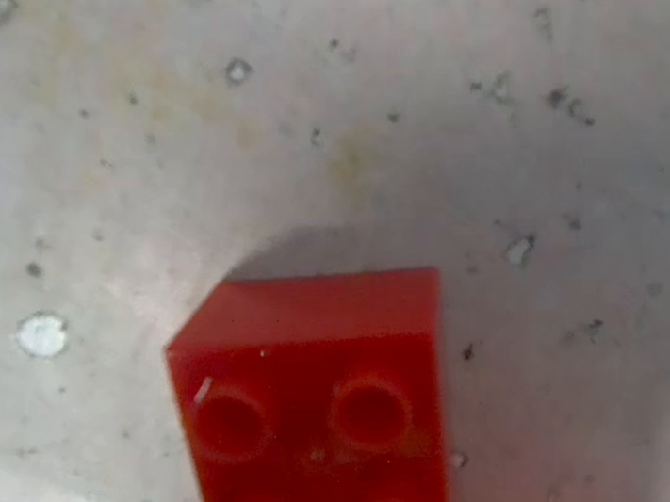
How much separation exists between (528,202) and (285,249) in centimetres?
3.5

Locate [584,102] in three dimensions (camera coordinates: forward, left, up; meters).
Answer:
(0.081, -0.034, 0.019)

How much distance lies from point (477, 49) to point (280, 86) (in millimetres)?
26

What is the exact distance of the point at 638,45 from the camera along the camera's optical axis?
7.7 cm

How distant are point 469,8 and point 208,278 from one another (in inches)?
2.02

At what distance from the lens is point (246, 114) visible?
0.090 m

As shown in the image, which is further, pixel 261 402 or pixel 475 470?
pixel 475 470

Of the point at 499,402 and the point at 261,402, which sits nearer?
the point at 261,402

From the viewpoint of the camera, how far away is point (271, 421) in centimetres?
7.7

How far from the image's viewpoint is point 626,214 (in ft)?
0.276

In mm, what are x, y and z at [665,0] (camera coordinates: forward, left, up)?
(75, -43, 30)

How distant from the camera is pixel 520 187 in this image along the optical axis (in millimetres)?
86

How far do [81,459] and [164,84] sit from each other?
2.31 inches

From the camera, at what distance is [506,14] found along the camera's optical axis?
79mm

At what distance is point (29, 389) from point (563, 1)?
0.095 m

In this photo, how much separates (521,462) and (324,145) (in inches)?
2.22

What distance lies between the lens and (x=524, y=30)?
0.080 metres

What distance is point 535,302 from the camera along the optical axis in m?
0.091

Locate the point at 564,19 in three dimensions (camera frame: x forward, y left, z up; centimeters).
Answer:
(7.8, -3.0, 2.8)

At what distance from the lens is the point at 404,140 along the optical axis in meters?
0.087
